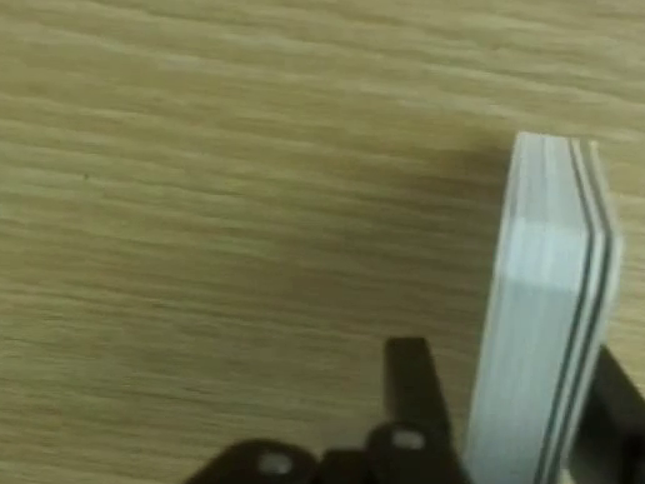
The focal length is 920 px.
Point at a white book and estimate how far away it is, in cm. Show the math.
Pixel: (559, 248)
Endpoints: (484, 334), (598, 353)
Apparent span = sqrt((598 - 484)^2 + (353 - 334)^2) = 116 px
Real span: about 1.7 cm
Distance from the camera = focal length * real span / apparent span = 920 * 1.7 / 116 = 13.5 cm
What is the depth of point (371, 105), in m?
0.215
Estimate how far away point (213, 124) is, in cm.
21.8
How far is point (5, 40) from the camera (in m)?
0.212
